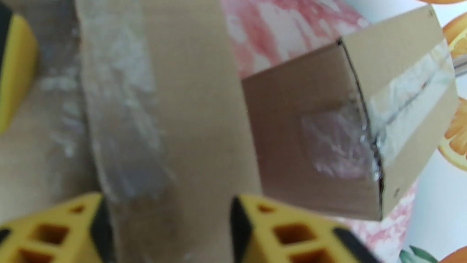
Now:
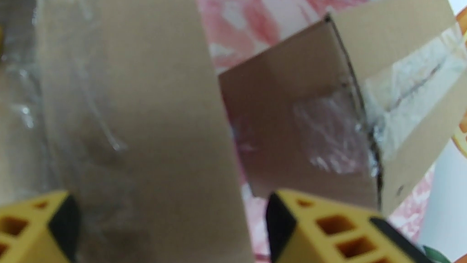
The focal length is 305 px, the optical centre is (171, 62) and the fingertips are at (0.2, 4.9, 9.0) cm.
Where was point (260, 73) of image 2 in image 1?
[268, 88]
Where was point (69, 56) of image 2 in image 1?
[112, 78]
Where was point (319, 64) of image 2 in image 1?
[328, 82]
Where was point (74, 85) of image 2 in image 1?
[117, 105]
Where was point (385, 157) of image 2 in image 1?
[386, 163]
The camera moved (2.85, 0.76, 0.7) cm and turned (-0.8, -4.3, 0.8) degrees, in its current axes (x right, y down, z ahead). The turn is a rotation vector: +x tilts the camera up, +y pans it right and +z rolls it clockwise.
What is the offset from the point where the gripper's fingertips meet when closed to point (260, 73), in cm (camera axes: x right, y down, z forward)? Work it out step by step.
In image 1: (268, 88)
Lens distortion: small
Corrected for the turn = (268, 88) rotated by (0.8, 4.3, -0.8) degrees = (294, 83)
Shift in x = 294 - 260 = 34 px
Pixels from centre = 294 - 171 = 123 px
Depth = (focal length · move right - pixels from centre · move ahead) / shift = (305 · 2.85 - 123 · 0.7) / 34 = (869.25 - 86.1) / 34 = 783.15 / 34 = 23.0 cm
Right of the camera ≈ 6.9 cm
Down from the camera ≈ 0.9 cm
From the fingertips = (right, down, depth) - fingertips = (6.9, 0.9, 23.0) - (0.2, 4.9, 9.0) = (6.7, -4.0, 14.0) cm
Between the fingers? no
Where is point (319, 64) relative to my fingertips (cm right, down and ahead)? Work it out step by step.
In image 1: (328, 82)
Lens distortion: too large to triangulate
Depth ≈ 15.9 cm
Right of the camera ≈ 8.4 cm
Down from the camera ≈ 0.1 cm
From the fingertips = (right, down, depth) - fingertips = (8.4, 0.1, 15.9) - (0.2, 4.9, 9.0) = (8.2, -4.8, 6.9) cm
Between the fingers? no
